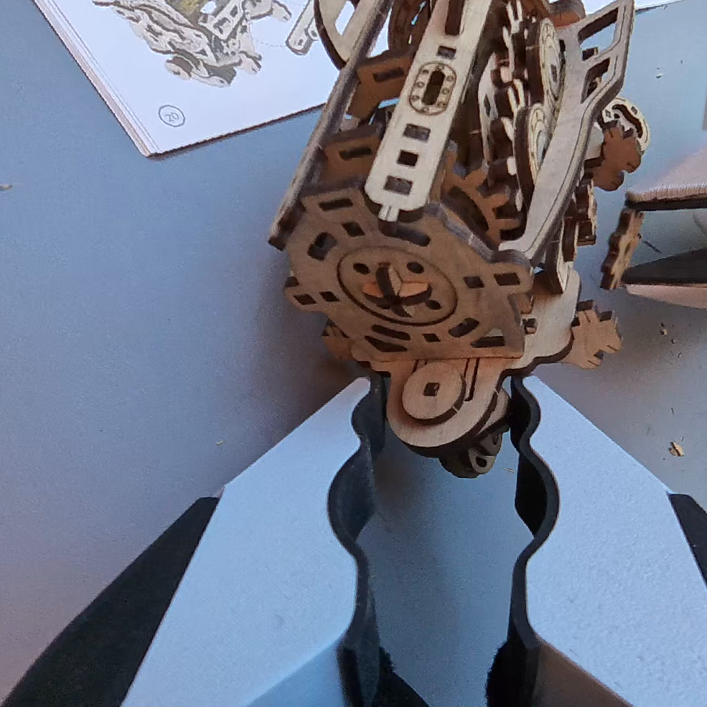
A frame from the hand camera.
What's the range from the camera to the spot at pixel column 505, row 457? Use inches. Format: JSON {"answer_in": 6.7}
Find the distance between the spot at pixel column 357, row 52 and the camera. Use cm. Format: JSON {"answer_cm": 12.1}
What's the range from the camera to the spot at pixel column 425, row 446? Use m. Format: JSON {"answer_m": 0.125}
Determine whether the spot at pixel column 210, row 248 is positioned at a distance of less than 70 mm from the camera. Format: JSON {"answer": false}
